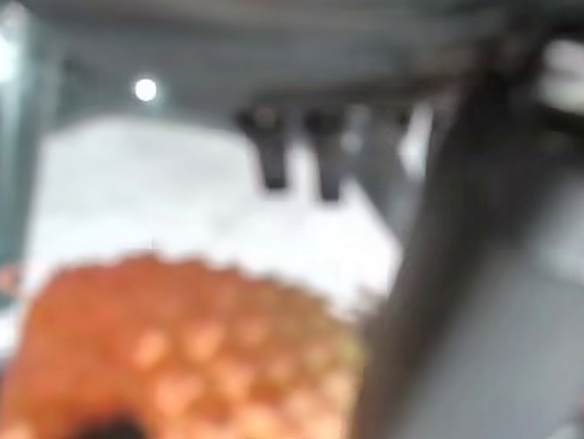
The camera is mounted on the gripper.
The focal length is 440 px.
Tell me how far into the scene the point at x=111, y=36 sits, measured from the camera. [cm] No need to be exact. 6
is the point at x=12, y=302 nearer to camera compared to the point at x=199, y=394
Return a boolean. False
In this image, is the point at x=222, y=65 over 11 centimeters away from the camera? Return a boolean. False
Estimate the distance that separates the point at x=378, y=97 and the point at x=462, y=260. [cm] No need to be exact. 3
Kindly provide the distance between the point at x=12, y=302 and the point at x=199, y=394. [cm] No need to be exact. 40
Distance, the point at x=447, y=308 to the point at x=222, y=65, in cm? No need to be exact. 5
